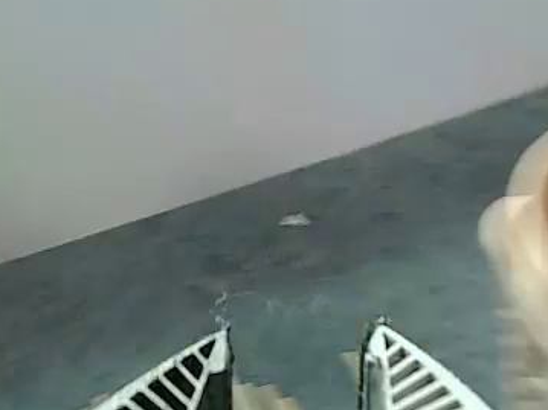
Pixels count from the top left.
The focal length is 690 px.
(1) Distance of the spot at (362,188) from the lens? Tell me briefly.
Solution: The spot at (362,188) lies at roughly 447 millimetres from the camera.
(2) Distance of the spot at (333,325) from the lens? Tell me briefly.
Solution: The spot at (333,325) lies at roughly 375 millimetres from the camera.
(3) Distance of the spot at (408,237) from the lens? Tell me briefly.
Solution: The spot at (408,237) lies at roughly 411 millimetres from the camera.
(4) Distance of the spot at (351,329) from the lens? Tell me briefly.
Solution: The spot at (351,329) lies at roughly 371 millimetres from the camera.
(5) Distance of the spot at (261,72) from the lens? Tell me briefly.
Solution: The spot at (261,72) lies at roughly 418 millimetres from the camera.
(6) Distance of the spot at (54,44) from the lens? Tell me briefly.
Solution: The spot at (54,44) lies at roughly 374 millimetres from the camera.
